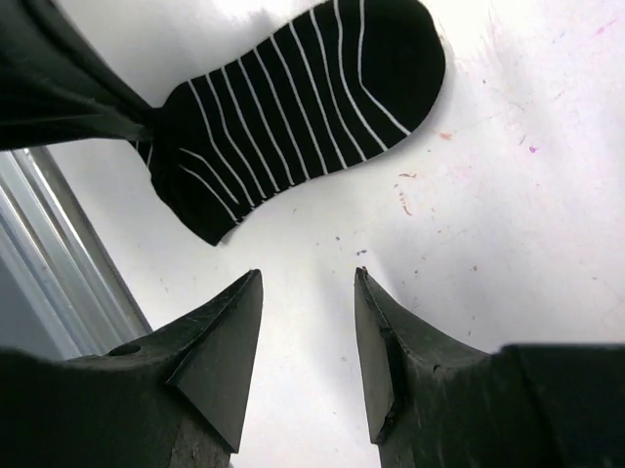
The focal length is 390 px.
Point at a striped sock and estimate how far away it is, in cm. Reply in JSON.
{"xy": [328, 93], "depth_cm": 20.3}
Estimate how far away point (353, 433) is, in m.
0.26
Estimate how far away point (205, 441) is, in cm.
8.0
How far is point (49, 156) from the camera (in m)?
0.28
